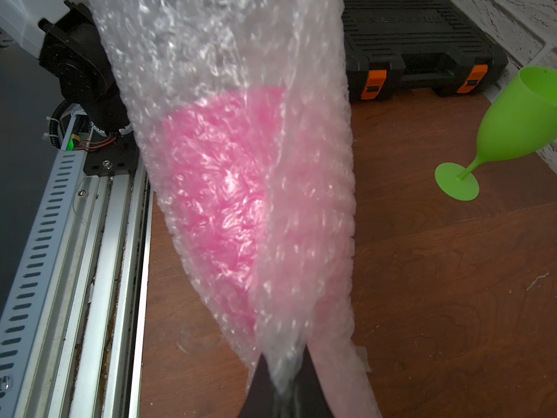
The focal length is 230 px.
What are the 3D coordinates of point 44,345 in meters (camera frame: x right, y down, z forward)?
(-0.250, 0.136, 0.261)

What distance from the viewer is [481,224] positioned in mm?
341

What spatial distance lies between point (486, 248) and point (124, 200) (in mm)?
521

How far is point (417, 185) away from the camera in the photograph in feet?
1.203

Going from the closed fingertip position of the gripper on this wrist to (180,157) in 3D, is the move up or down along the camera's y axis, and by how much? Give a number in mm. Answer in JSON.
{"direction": "up", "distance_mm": 68}

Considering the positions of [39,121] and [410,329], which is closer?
[410,329]

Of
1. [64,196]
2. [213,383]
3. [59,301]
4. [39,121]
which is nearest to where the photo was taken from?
[213,383]

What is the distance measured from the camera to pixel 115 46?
0.303 feet

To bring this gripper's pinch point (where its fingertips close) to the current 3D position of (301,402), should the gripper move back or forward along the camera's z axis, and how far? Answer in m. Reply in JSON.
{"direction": "back", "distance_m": 0.034}

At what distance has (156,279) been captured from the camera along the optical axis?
293 millimetres

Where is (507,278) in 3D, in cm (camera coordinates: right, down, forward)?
(30.8, 8.7, 30.5)

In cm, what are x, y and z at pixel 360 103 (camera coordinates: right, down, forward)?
(16.1, -19.3, 44.9)

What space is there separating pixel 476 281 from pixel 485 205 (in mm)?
127

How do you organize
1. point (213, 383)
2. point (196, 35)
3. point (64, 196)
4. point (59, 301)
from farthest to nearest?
point (64, 196), point (59, 301), point (213, 383), point (196, 35)

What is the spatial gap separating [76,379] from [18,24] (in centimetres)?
36.2

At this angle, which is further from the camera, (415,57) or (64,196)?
(415,57)

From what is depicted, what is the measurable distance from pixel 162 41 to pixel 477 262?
1.342 ft

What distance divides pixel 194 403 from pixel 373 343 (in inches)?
7.79

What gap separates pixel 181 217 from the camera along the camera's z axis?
0.311ft

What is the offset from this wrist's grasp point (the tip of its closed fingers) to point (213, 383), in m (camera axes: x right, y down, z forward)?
(-0.071, 0.120, 0.152)

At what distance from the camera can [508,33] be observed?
0.486m

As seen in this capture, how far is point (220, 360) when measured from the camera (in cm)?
25.7

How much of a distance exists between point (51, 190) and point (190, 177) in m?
0.381

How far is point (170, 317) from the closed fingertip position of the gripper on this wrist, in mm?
229

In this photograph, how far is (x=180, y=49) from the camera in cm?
8.5

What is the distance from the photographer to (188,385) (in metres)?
0.248

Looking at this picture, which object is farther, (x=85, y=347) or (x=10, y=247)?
(x=10, y=247)
